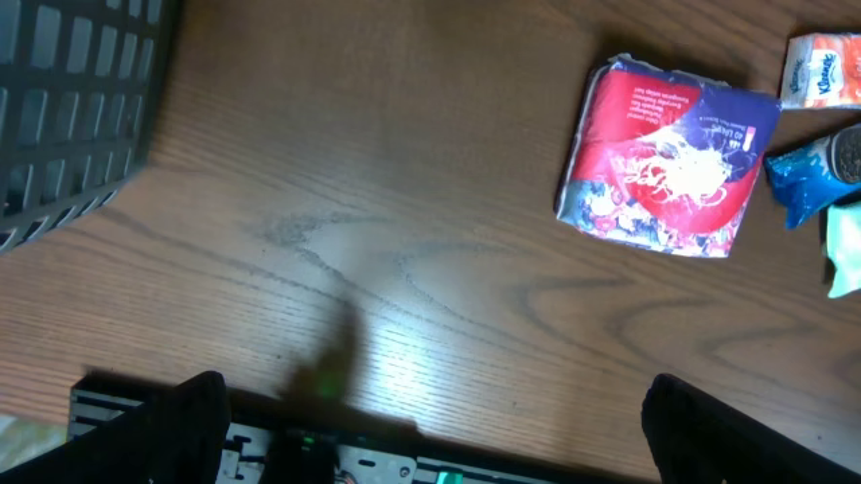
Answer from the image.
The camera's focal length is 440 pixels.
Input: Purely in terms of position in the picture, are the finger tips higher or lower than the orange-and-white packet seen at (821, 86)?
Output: Lower.
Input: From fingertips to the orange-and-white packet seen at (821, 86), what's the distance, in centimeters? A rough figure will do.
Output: ~40 cm.
